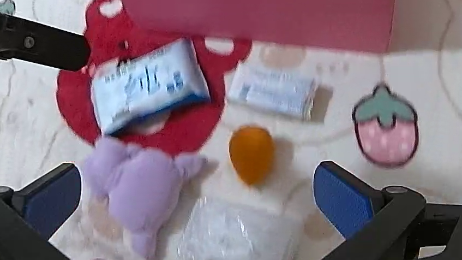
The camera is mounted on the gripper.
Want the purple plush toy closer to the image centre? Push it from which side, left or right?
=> left
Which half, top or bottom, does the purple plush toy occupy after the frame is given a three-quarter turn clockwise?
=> bottom
